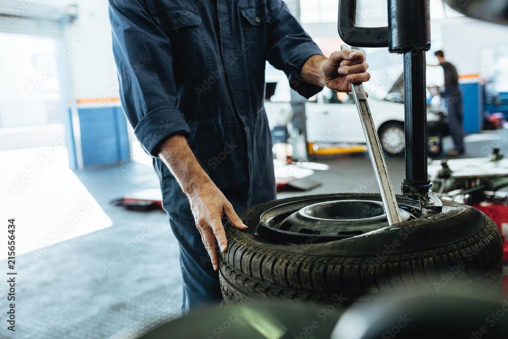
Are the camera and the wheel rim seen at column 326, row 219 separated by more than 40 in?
Yes
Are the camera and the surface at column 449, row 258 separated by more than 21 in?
Yes
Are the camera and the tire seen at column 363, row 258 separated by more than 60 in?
No
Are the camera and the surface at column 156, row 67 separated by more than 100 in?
No
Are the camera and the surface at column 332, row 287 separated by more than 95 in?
No
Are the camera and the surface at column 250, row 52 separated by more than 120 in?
No
